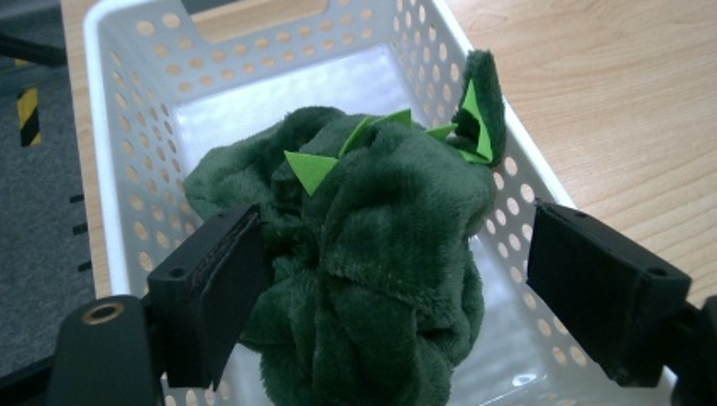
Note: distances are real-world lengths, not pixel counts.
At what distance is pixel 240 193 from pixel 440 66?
0.402 ft

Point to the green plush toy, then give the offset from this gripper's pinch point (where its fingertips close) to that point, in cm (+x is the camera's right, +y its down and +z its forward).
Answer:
[381,254], offset (-0.3, 0.9, -0.3)

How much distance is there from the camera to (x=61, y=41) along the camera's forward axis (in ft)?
3.486

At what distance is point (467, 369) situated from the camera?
0.185 metres

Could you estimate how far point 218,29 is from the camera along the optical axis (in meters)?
0.267

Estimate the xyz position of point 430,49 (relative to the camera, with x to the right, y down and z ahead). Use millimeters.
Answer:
(40, -83, 199)

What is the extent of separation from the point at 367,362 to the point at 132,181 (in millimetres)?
127

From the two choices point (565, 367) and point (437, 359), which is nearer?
point (437, 359)

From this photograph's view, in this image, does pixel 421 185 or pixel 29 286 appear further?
pixel 29 286

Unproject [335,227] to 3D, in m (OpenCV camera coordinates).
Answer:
(-0.007, 0.008, 0.122)

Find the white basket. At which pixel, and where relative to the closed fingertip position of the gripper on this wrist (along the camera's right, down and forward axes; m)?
(127,127), offset (-0.121, -0.043, 0.063)

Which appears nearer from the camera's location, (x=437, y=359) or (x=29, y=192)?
(x=437, y=359)

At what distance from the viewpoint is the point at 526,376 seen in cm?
18.3

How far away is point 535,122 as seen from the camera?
0.787 feet

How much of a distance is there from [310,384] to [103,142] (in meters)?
0.130

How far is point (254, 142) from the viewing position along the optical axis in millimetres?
189

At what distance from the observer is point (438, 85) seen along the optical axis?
0.203m

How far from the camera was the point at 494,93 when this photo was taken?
0.146 meters

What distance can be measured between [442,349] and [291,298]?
0.232 feet
